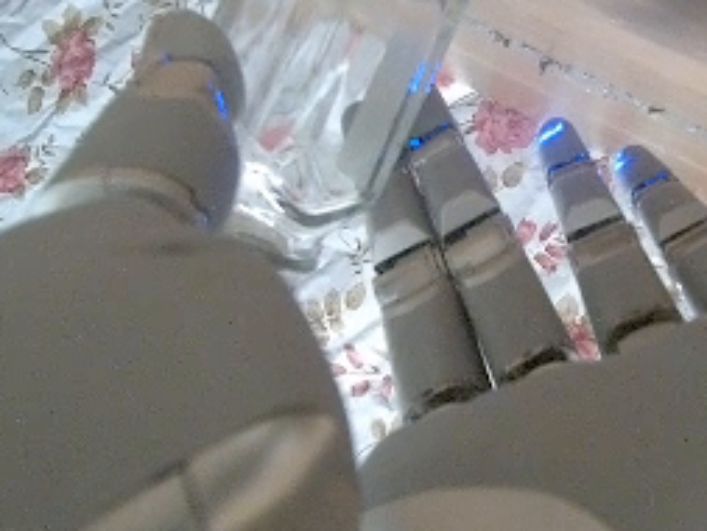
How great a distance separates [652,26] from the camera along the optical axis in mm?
175

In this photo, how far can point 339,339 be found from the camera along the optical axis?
614 millimetres

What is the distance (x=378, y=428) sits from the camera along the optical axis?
602mm

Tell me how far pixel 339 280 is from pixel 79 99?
32.3 cm

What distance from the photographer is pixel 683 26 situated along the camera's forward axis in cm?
16.1

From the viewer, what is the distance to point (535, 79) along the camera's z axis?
0.360 m

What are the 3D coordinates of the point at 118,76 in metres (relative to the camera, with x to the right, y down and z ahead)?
(-0.218, -0.175, 0.697)

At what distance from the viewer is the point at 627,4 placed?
17.1 cm

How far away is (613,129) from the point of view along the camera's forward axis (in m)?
0.386

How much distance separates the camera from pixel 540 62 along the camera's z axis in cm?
30.0

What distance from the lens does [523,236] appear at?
0.540 m

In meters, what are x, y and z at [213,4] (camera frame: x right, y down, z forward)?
(-0.127, -0.237, 0.658)

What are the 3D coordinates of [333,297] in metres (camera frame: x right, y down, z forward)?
(-0.011, 0.026, 0.614)
